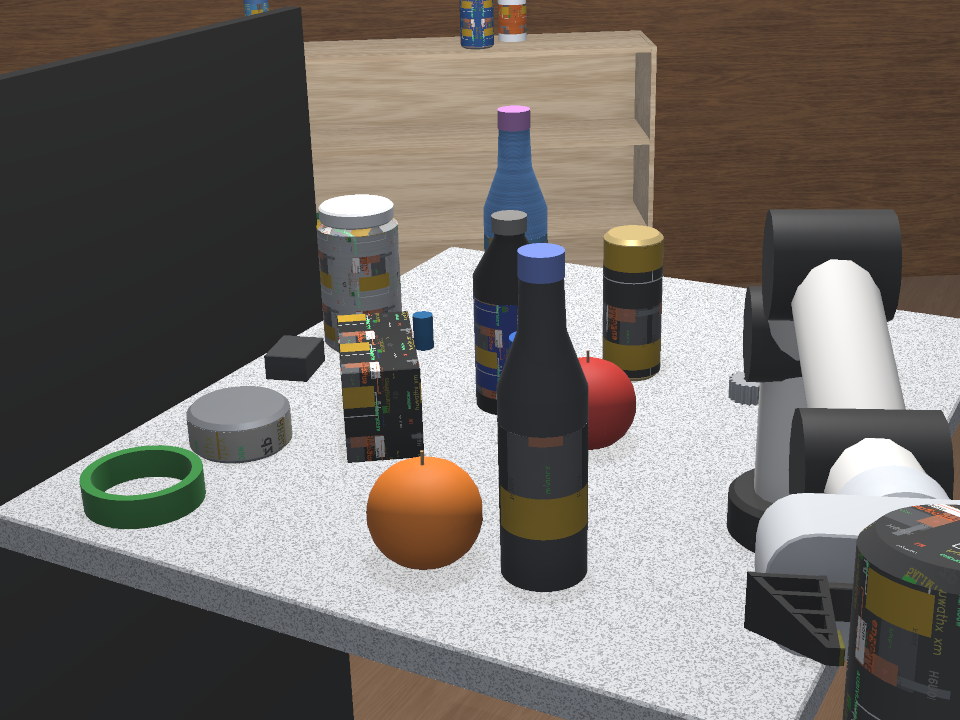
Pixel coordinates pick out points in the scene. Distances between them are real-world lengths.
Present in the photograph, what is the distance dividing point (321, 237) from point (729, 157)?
9.442 feet

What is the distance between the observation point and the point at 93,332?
4.587ft

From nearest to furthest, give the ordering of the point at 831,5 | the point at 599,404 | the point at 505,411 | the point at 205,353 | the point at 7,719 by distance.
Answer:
the point at 505,411 → the point at 599,404 → the point at 7,719 → the point at 205,353 → the point at 831,5

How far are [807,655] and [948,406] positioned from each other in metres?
0.724

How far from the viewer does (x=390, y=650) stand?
888 mm

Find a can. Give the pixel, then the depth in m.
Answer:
[633,299], 1.206 m

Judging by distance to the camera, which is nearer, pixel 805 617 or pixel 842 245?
pixel 805 617

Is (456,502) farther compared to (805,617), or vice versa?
(456,502)

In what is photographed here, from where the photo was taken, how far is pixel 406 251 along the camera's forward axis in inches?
118.32

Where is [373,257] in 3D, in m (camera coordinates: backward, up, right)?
(-1.274, 0.096, -0.099)

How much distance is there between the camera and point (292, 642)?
1.830m

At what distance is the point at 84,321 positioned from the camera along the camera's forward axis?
4.541 ft

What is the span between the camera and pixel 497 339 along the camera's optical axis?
115.2cm

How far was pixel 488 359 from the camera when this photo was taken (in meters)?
1.165

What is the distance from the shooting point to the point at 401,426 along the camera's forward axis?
3.595ft

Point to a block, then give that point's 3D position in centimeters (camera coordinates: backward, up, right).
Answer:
[294,358], at (-125.1, 0.1, -17.0)

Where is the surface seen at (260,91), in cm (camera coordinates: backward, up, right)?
(-157.7, 31.0, -25.3)

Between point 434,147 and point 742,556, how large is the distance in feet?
6.139

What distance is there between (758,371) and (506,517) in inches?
7.62
